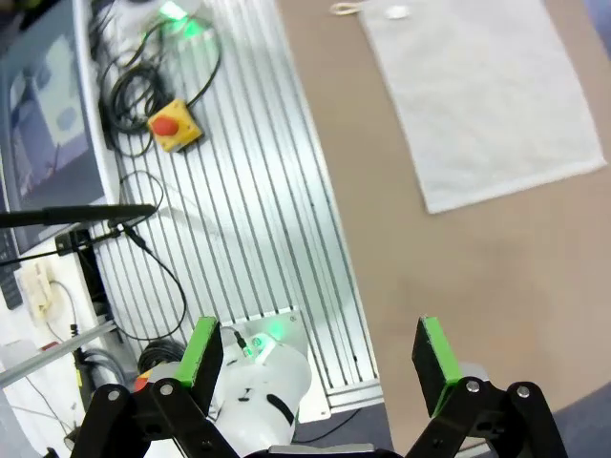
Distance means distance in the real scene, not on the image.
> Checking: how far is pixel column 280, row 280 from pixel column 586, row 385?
About 64 centimeters.
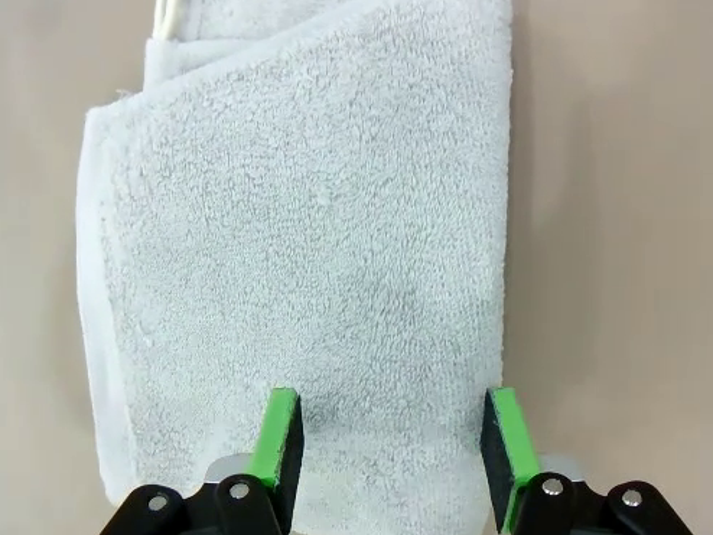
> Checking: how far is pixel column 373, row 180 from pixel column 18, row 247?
About 21 centimeters.
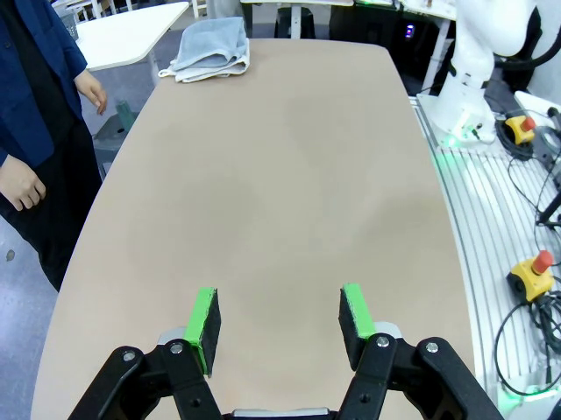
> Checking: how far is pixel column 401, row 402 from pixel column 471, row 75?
About 73 centimeters.
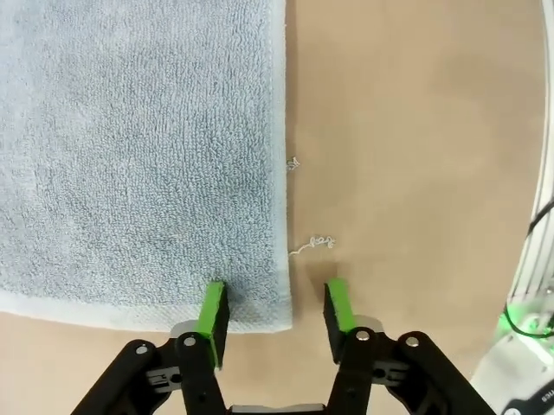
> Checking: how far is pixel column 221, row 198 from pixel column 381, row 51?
About 10 centimeters.
